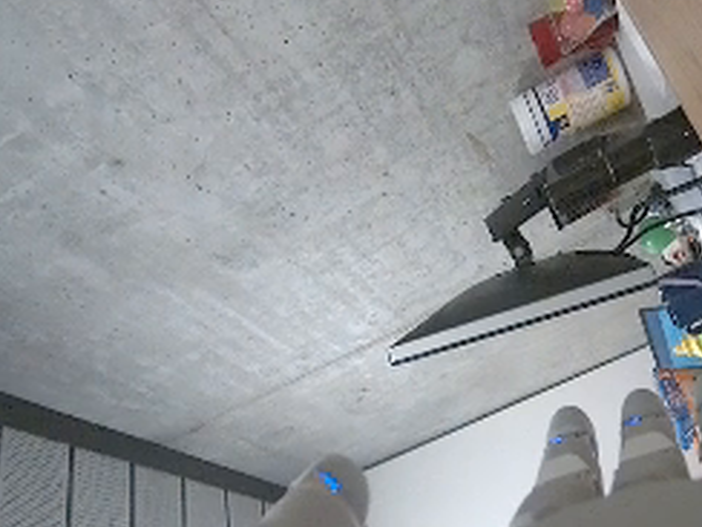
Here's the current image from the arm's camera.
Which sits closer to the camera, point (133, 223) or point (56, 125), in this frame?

Point (56, 125).

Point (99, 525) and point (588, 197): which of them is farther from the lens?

Point (99, 525).

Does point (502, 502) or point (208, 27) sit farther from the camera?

Point (502, 502).

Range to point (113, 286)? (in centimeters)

149 centimeters.

